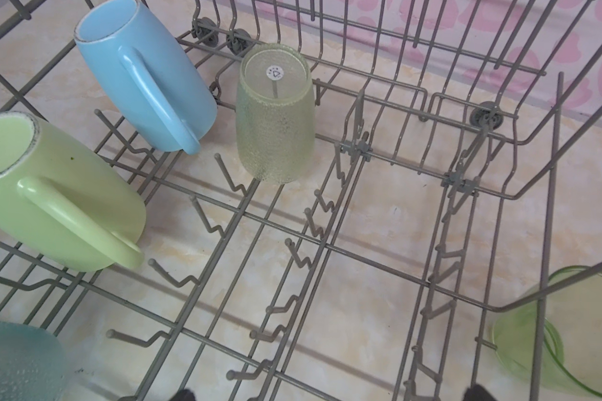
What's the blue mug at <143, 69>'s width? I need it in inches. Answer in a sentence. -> I'd put it at 2.9 inches.
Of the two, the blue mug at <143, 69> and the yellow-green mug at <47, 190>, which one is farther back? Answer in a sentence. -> That's the blue mug.
